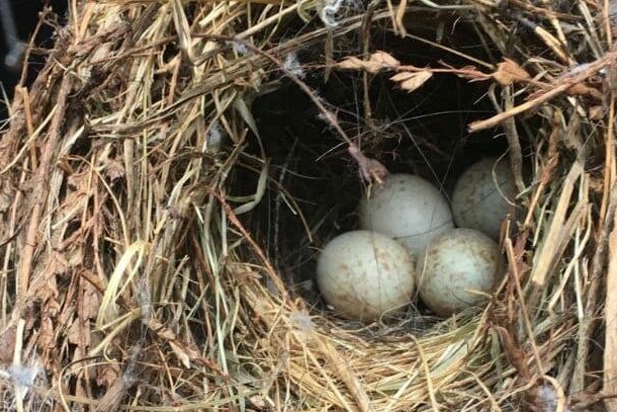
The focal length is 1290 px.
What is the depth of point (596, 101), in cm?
18.1
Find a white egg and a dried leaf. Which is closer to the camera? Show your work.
White egg: at (365, 274), depth ≈ 21.9 cm
Dried leaf: at (370, 63), depth ≈ 17.8 cm
Depths: 17.8 < 21.9
Closer: dried leaf
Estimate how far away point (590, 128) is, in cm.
18.5
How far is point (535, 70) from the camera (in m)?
0.191
